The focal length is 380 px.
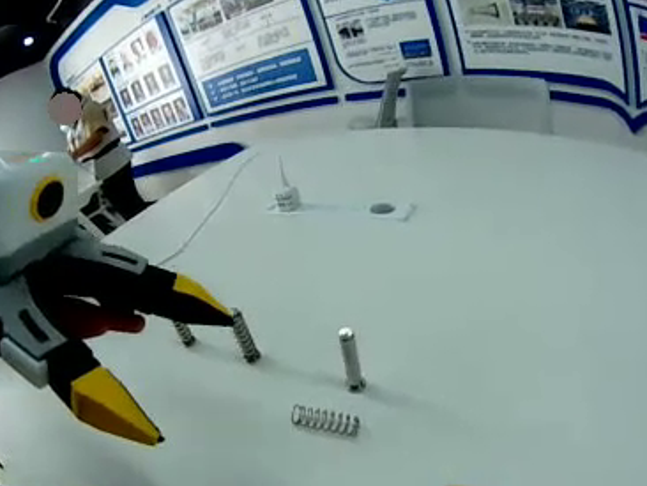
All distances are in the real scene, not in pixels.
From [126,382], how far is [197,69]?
9.622 ft

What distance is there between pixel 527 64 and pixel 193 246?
1.960 metres

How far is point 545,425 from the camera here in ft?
0.690

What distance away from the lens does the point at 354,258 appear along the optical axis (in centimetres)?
45.9

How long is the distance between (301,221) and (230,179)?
0.434 m

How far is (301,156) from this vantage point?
0.991m

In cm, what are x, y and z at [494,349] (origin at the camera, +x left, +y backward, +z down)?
(-14.8, -28.5, 8.2)

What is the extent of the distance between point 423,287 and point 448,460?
0.654 feet

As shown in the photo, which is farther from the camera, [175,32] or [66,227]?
[175,32]

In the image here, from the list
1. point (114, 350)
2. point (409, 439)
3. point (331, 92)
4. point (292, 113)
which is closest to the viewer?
point (409, 439)

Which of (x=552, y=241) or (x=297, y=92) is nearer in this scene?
(x=552, y=241)

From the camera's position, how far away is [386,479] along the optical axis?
204 millimetres

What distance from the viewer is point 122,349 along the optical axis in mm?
392

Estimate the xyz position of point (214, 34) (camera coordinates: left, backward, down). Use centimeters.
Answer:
(72.9, -242.0, -162.1)

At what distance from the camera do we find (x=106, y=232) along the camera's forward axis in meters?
2.225

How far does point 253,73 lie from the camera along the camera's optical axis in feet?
8.189

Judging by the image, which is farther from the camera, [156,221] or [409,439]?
[156,221]

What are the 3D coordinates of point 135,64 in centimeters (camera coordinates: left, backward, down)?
(166.4, -294.0, -180.5)

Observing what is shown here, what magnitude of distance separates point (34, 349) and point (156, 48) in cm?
340.6

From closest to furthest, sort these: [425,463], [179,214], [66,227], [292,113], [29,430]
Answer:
[66,227] → [425,463] → [29,430] → [179,214] → [292,113]

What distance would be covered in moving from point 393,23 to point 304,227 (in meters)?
1.876

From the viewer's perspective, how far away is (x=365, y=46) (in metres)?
2.043

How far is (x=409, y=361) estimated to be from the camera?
0.968ft
